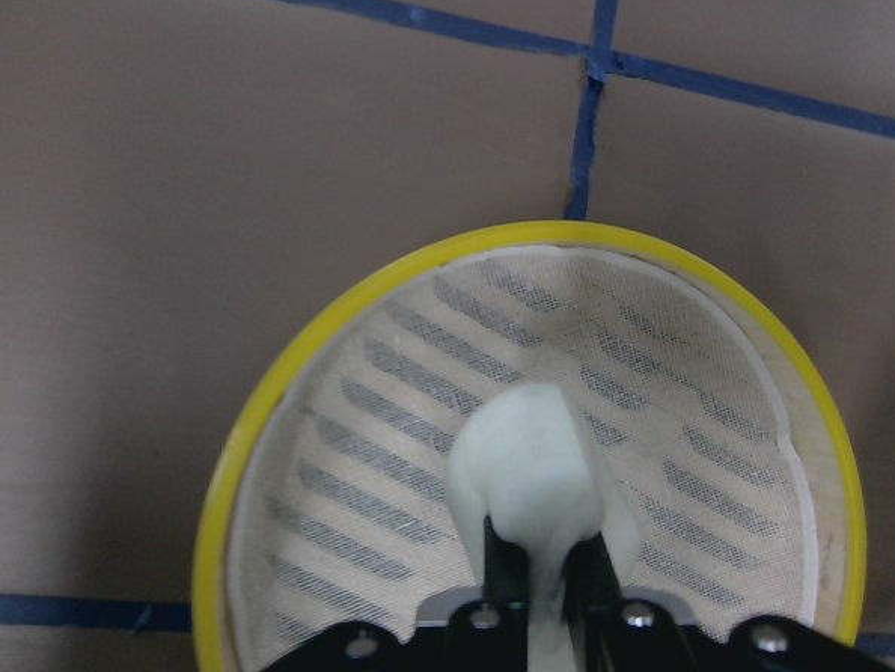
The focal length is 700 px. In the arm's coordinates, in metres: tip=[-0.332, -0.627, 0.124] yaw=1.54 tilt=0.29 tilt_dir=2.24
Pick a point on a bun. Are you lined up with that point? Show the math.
Bun: at (529, 466)
Spot straight below the gripper: (537, 560)
Error right in the image ~ 0.005 m
Error up in the image ~ 0.018 m
Image right, in the arm's axes = (cos(yaw), sin(yaw)) = (cos(1.54), sin(1.54)) = (0.031, 1.000)
Image up, in the arm's axes = (-sin(yaw), cos(yaw)) = (-1.000, 0.031)
Move = error right * image right + error up * image up = 0.005 * (0.031, 1.000) + 0.018 * (-1.000, 0.031) = (-0.018, 0.006) m
Goal = tip + move = (-0.332, -0.627) + (-0.018, 0.006) = (-0.350, -0.621) m
Distance to move = sqrt((-0.018)**2 + 0.006**2) = 0.019 m
Lined up (within 0.02 m)? 0.019 < 0.02, so yes
